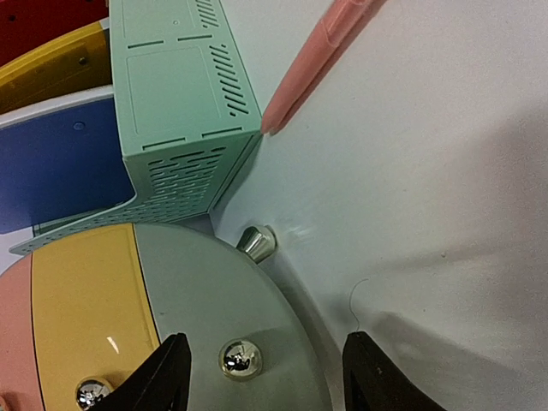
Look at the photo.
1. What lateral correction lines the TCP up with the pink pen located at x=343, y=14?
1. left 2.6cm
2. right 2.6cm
2
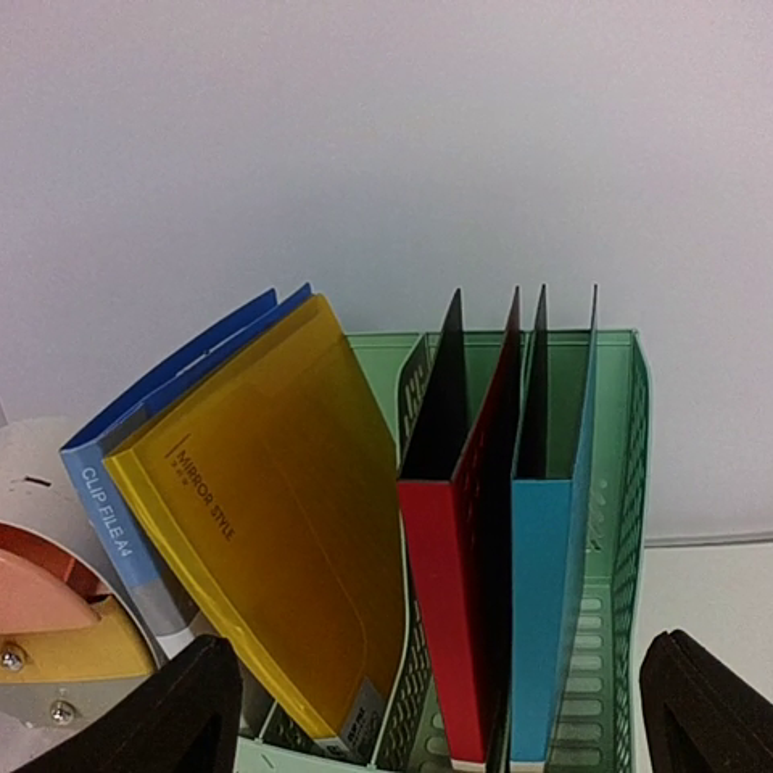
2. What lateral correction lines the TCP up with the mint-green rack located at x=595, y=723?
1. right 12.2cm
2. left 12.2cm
1
